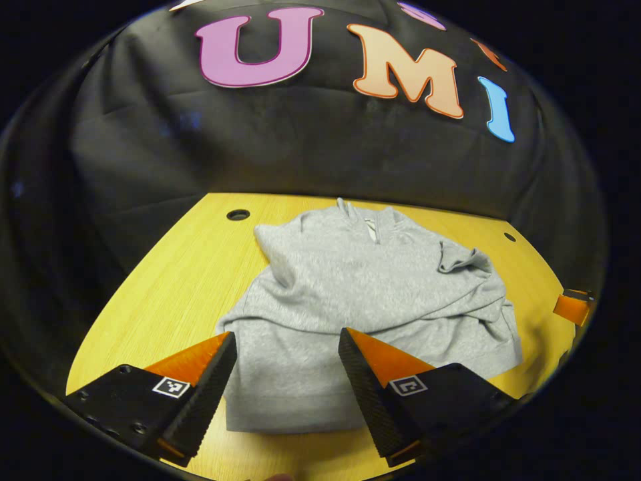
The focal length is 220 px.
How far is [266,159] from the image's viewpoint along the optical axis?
487 mm

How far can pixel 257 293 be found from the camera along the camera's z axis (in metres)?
0.240

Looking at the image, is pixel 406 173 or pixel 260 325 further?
pixel 406 173

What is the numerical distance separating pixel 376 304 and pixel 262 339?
0.448ft

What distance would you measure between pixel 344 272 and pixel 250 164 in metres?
0.405

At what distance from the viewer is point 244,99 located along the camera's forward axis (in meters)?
0.374

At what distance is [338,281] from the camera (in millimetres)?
247

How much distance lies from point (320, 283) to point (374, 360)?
132 millimetres

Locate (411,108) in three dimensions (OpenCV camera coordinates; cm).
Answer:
(25.2, -37.8, 41.3)

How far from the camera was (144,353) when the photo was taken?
0.149 metres

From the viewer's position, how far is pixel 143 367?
0.134m

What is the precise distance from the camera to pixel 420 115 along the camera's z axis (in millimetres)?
424

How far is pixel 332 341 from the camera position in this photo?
0.673 feet

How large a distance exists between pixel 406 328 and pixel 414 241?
7.96 inches

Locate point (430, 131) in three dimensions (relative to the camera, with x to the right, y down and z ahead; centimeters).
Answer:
(30.8, -32.6, 44.8)

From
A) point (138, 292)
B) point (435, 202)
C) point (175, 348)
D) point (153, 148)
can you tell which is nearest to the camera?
point (175, 348)

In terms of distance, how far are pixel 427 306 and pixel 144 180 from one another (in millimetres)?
699

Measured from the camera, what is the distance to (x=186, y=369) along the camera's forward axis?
0.073 metres

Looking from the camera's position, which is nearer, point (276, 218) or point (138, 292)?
point (138, 292)

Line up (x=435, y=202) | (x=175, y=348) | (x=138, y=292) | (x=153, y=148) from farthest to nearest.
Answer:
1. (x=435, y=202)
2. (x=153, y=148)
3. (x=138, y=292)
4. (x=175, y=348)

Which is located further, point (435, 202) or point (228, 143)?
point (435, 202)

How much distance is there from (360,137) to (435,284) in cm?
41.4

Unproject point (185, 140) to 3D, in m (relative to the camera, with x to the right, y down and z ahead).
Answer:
(-0.331, -0.296, 0.408)
